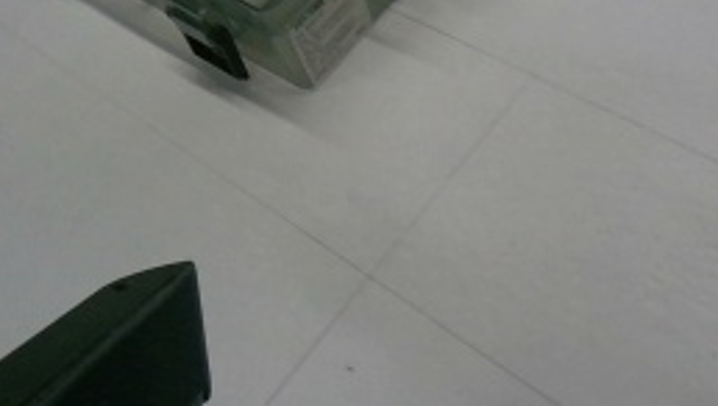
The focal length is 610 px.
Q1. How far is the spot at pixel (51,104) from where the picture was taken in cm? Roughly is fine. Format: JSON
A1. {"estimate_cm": 26}

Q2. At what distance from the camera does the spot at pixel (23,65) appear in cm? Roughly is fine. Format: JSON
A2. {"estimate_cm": 28}

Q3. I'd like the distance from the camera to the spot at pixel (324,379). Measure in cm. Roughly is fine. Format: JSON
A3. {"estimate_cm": 18}

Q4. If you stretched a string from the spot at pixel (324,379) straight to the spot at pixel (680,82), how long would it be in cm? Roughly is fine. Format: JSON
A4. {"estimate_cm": 15}

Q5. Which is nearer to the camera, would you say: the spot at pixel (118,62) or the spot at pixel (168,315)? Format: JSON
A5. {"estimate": "spot at pixel (168,315)"}

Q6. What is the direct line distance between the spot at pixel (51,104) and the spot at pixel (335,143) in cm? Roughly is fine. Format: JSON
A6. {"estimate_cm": 12}

